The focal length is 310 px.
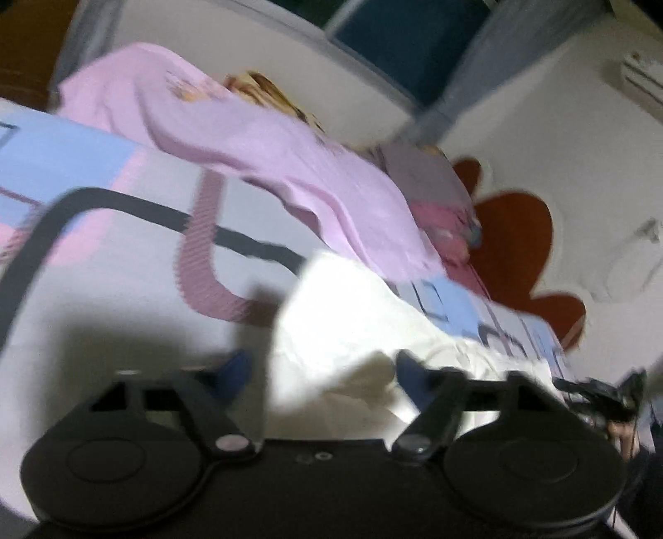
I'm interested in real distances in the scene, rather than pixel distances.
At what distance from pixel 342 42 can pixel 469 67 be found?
0.722 meters

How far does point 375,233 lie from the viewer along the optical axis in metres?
0.494

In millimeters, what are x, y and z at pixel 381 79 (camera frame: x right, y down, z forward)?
(306, -1107, 1424)

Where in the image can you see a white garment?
(344,307)

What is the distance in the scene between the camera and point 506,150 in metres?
1.565

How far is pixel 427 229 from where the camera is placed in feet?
4.312

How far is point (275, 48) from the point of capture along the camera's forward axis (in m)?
1.177

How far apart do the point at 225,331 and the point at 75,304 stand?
0.102 meters

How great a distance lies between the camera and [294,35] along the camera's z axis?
115.1cm

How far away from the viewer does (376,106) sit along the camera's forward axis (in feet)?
5.041

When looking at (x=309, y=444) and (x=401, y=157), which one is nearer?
(x=309, y=444)

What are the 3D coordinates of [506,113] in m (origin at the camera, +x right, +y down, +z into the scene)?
(1.209, -1.117, 1.579)

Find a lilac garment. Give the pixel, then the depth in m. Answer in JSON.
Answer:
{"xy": [265, 162], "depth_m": 0.409}

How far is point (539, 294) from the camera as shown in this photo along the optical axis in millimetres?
1237

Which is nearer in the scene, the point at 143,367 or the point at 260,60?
the point at 143,367

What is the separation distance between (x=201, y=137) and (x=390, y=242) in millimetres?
360

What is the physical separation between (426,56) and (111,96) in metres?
1.616

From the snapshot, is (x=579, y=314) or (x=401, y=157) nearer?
(x=579, y=314)

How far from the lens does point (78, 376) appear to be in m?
0.116
